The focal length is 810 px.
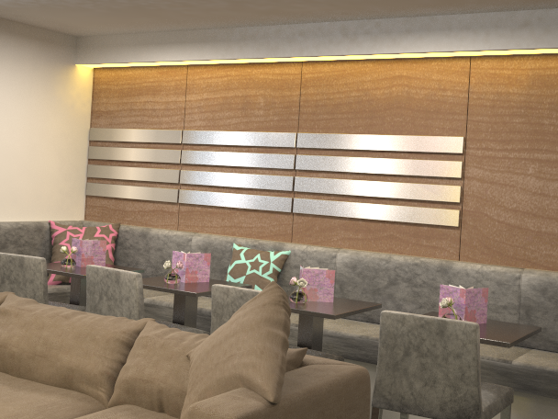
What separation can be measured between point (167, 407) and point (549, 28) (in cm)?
270

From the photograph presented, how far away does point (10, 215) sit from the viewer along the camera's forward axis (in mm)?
5414

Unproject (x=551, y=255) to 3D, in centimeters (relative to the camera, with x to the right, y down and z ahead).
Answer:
(142, 24, 429)

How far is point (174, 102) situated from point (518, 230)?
8.13 feet

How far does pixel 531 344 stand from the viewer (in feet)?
13.7

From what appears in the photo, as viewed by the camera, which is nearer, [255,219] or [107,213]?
[255,219]

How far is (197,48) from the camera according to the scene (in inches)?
206

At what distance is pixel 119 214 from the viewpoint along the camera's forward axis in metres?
5.83

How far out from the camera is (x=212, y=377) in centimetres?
253

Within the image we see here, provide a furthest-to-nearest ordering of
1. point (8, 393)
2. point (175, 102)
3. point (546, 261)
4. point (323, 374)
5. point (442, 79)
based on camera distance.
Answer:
point (175, 102) > point (442, 79) > point (546, 261) > point (8, 393) > point (323, 374)

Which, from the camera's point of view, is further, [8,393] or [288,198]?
[288,198]

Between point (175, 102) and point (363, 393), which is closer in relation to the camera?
point (363, 393)

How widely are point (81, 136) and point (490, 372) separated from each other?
3.44 meters

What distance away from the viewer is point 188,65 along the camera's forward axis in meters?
5.51

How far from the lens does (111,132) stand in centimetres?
585

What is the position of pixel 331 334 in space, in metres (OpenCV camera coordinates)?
(0.28, 0.65, 4.31)

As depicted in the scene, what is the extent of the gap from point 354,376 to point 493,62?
2375 mm

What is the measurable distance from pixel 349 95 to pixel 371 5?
0.76 m

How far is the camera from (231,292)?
3.52 meters

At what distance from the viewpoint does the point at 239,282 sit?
4.88 meters

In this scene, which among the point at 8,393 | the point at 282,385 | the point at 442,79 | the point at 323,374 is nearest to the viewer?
the point at 282,385

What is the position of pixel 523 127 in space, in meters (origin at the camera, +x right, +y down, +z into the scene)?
(1.31, -0.44, 4.35)

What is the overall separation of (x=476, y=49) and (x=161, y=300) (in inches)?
92.6
